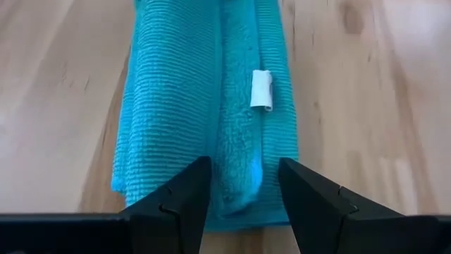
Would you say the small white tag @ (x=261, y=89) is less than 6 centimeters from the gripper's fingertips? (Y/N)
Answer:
Y
